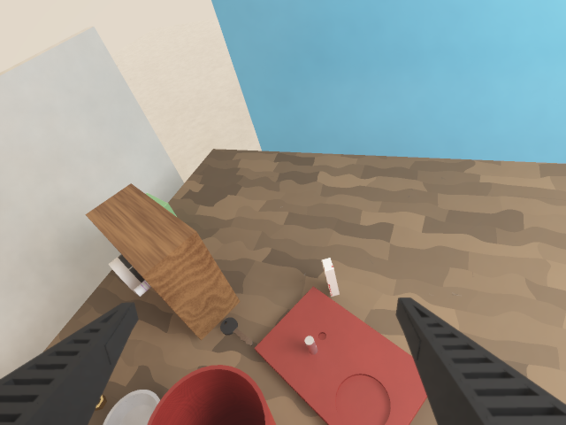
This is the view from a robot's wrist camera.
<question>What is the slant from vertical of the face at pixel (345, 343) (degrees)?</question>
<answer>90°</answer>
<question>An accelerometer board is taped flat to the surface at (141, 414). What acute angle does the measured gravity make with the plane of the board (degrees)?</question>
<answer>90°</answer>
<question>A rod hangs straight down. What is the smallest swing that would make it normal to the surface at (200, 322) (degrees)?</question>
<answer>90°</answer>
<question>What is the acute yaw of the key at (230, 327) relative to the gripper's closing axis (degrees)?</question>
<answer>50°</answer>
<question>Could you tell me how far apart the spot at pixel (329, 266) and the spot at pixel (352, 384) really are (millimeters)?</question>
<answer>111mm</answer>
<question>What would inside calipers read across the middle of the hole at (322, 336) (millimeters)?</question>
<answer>9mm</answer>
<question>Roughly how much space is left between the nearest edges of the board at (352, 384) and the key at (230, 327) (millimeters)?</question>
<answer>8mm</answer>
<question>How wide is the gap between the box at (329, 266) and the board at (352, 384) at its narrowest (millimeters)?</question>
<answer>5mm</answer>
